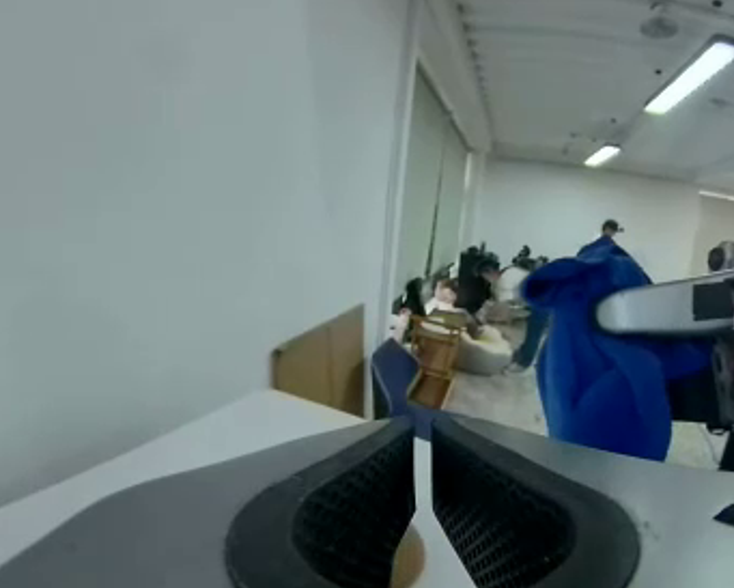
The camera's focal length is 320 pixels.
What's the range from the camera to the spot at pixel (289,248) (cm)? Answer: I'd say 97.2 centimetres.
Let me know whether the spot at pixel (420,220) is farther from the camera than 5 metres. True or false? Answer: False.
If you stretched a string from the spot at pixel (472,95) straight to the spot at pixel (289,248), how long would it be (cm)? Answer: Close to 278.0 centimetres.
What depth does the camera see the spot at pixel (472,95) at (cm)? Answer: It's roughly 270.2 centimetres from the lens.
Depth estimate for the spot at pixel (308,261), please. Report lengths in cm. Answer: About 107.9 centimetres.
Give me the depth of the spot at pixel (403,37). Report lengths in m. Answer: Looks like 1.371 metres.
